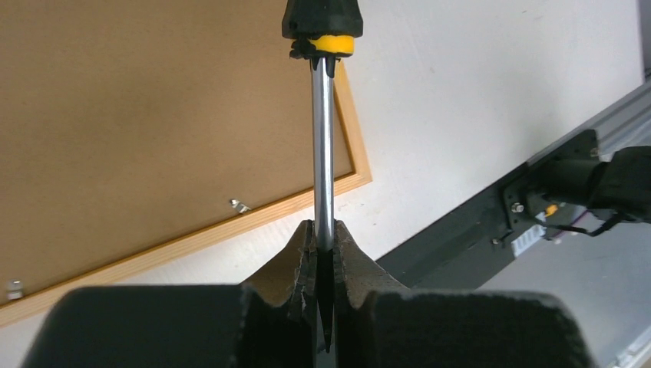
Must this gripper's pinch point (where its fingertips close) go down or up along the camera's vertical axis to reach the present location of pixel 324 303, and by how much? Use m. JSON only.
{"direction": "down", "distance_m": 0.023}

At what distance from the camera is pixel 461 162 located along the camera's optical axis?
0.412 m

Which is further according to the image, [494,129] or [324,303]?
[494,129]

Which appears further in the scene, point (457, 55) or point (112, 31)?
point (457, 55)

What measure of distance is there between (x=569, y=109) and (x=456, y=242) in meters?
0.256

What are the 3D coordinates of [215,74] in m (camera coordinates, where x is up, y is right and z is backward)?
(0.097, -0.099, -0.285)

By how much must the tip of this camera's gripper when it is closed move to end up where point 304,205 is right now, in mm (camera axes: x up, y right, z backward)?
(1, -24, -179)

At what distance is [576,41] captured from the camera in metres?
0.448

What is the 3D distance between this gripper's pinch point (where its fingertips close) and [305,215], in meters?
0.198

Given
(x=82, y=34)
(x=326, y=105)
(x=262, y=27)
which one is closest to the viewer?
(x=326, y=105)

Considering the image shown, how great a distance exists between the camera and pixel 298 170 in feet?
1.076

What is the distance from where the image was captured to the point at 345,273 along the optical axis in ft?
0.283

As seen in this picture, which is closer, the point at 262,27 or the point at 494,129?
the point at 262,27

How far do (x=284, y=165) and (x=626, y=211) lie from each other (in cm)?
38.6

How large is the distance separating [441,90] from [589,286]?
0.472 m

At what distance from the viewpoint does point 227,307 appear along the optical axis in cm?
3.2

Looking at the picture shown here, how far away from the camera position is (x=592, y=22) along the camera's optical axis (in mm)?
453

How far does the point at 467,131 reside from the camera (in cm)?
40.5

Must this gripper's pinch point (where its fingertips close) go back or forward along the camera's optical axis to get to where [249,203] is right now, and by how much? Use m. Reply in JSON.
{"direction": "forward", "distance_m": 0.167}

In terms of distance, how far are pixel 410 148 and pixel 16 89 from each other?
348mm

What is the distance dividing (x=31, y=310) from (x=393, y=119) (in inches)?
14.44

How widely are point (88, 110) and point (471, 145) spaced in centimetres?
39.5

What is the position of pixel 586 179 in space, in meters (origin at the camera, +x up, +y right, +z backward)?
(0.010, 0.325, -0.417)

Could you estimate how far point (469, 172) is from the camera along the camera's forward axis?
0.420m

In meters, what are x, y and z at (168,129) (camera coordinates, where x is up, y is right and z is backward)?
(0.049, -0.136, -0.279)

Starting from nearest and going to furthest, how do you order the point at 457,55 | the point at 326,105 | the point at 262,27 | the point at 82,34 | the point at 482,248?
the point at 326,105, the point at 82,34, the point at 262,27, the point at 457,55, the point at 482,248

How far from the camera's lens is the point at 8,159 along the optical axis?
24.3 centimetres
